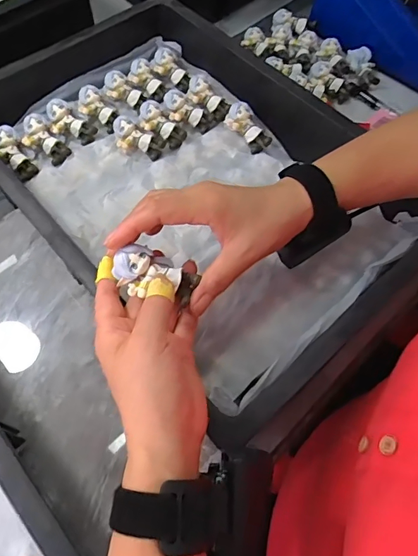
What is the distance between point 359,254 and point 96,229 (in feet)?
0.875

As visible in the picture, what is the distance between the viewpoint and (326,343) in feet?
1.109

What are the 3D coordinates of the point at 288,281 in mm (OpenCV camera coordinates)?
(77, 4, 425)

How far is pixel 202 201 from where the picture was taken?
316mm

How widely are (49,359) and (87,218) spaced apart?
147 millimetres

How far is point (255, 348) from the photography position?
0.389 meters

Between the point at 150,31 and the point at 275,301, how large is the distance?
394mm

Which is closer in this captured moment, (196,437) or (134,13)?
(196,437)

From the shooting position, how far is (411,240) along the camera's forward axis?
41.3 centimetres

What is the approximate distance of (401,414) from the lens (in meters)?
0.282

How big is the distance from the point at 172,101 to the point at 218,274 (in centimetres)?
28.5

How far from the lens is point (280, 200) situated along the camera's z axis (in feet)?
1.086

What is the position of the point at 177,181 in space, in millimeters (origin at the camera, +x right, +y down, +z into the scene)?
(-36, -108, 487)

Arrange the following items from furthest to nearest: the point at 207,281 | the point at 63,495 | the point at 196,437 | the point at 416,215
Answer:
the point at 416,215 > the point at 63,495 > the point at 207,281 > the point at 196,437

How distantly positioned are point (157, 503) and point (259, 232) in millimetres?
185

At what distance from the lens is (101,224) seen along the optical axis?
1.465ft

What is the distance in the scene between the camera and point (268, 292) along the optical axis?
1.359 feet

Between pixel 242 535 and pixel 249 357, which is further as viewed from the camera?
pixel 249 357

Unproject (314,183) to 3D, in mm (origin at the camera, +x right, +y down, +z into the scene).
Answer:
(89, -80, 365)

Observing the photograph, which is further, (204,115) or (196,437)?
(204,115)

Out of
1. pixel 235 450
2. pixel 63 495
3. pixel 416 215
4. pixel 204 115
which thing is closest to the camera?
pixel 235 450

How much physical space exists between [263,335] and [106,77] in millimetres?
371

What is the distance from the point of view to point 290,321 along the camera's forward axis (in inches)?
15.75
